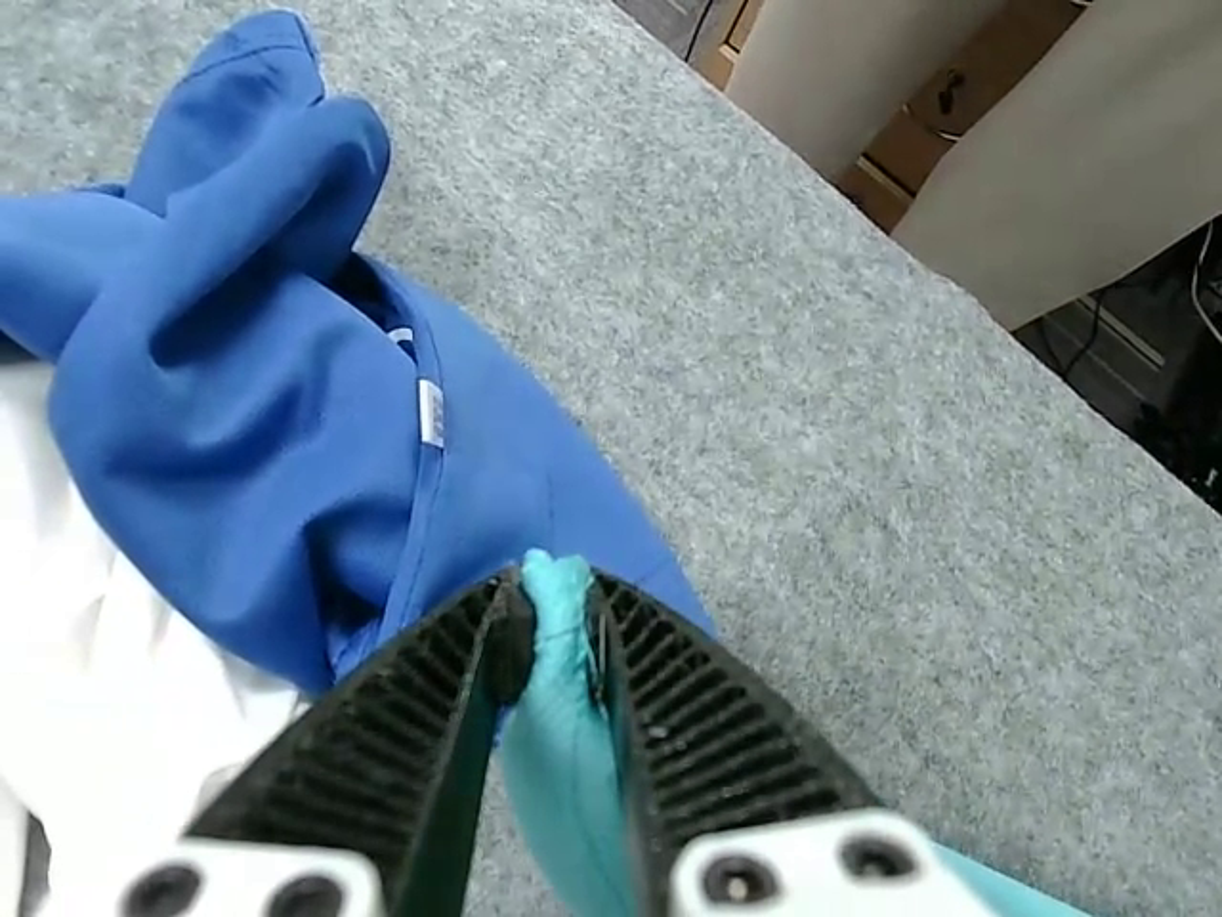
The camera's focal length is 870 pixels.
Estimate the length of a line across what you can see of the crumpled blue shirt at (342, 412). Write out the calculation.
Actual size ≈ 9.7 cm
Edges: (129, 557), (474, 324)
Size in pixels = √((474 − 129)² + (557 − 324)²) = 416 px
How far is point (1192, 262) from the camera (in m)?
1.43
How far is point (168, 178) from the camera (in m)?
0.23
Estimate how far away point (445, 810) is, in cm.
9.1
